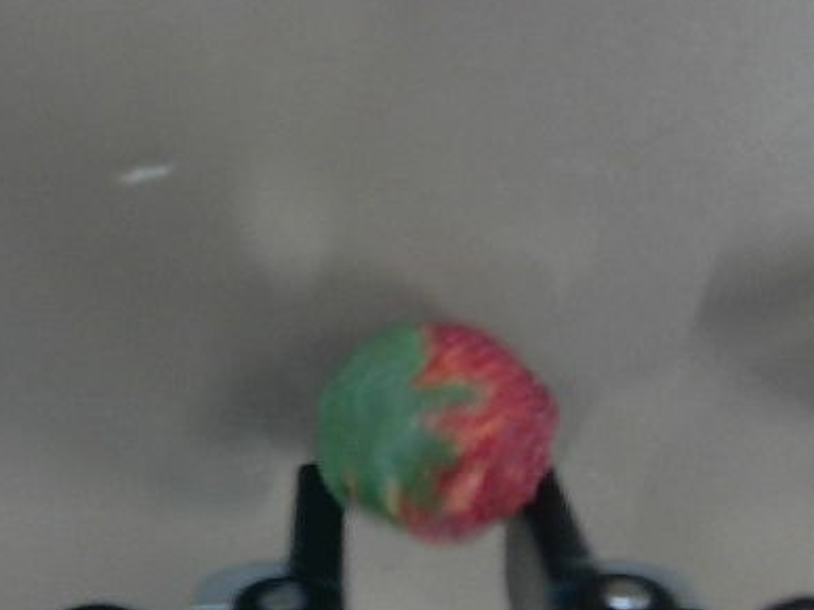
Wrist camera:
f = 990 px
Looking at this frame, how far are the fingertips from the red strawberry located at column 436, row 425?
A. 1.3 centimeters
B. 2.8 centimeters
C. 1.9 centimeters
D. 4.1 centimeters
D
